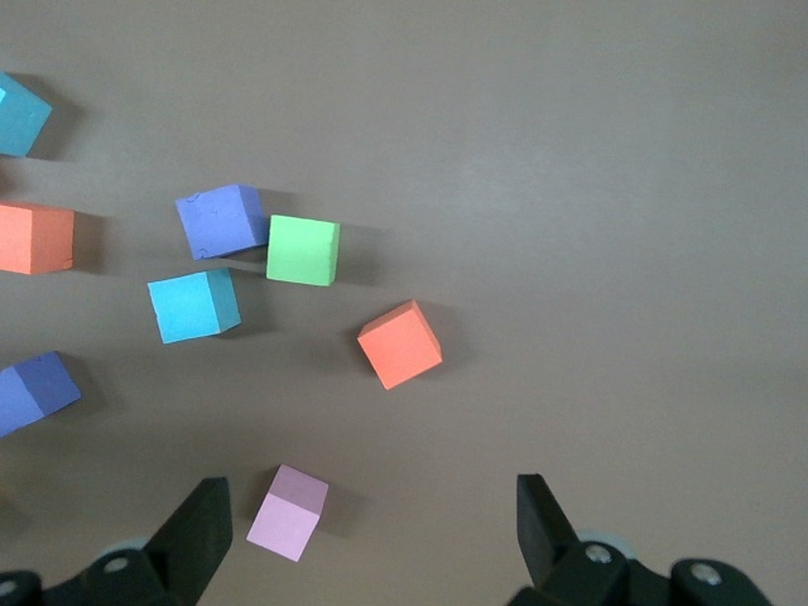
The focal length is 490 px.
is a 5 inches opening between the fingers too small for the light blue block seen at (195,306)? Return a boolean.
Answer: False
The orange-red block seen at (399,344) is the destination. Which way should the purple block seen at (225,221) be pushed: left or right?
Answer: Right.
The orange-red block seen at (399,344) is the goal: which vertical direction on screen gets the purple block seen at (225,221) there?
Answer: Down.
